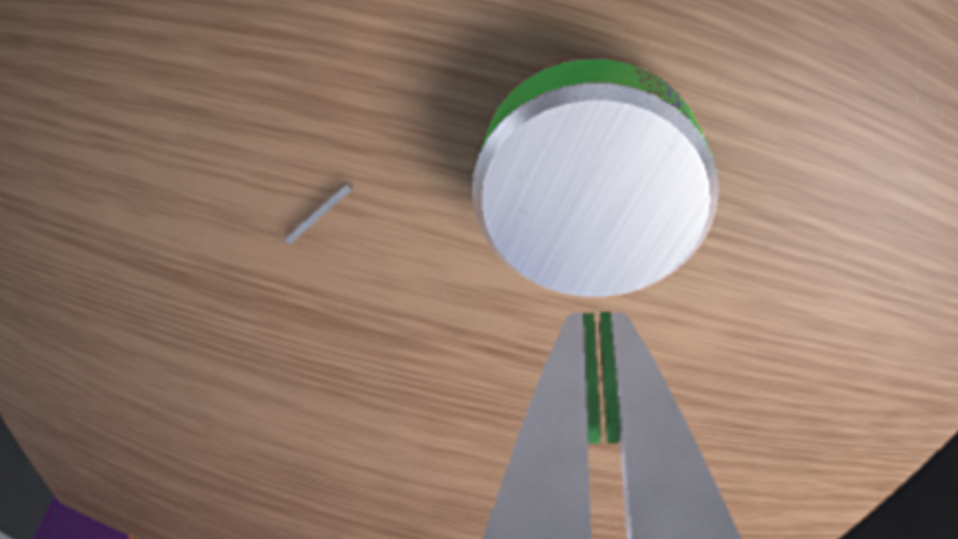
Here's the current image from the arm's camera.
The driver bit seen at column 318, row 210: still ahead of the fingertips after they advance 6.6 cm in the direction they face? Yes.
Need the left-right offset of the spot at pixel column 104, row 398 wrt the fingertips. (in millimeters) Left 354 mm.
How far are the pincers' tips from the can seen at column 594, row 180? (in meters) 0.079 m.
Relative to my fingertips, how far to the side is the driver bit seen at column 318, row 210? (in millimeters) Left 111 mm.
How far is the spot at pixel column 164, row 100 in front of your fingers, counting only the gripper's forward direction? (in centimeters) 11.7 cm.
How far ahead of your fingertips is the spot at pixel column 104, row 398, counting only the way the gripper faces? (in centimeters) 12.1 cm.
